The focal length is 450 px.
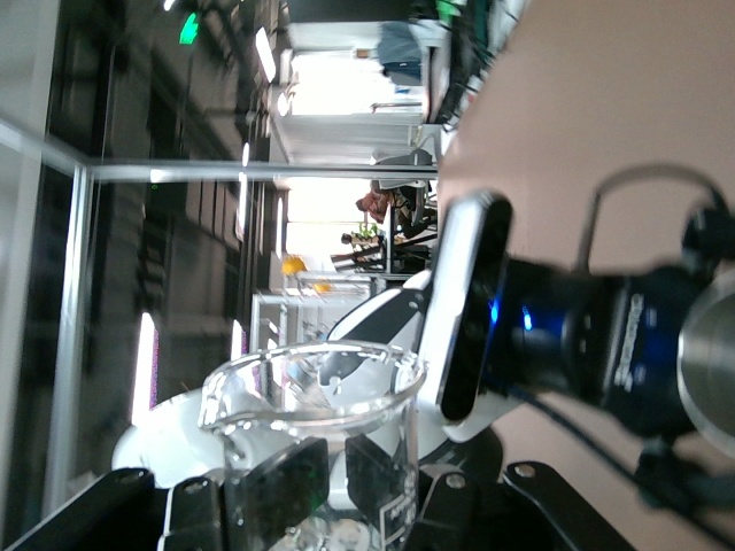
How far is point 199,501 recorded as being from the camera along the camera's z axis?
0.316 ft

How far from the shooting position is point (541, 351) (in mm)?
195

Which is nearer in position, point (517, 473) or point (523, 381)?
point (517, 473)

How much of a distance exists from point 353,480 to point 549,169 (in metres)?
0.609

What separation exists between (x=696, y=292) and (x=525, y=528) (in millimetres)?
123

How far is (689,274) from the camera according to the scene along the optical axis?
0.562 feet

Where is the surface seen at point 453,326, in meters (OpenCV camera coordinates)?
(0.034, 0.020, 0.183)

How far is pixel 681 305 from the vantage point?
0.533 feet

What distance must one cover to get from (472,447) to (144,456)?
36.5 cm

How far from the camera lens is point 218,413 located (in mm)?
114

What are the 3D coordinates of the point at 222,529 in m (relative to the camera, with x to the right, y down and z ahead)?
(-0.030, 0.051, 0.088)

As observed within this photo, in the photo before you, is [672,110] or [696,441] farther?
[672,110]

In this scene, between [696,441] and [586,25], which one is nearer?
[696,441]

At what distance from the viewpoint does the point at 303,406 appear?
0.453 feet

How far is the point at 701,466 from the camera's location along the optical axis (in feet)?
0.525

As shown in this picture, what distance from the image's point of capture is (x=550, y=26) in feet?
2.044

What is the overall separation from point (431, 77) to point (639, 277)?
134.5 centimetres
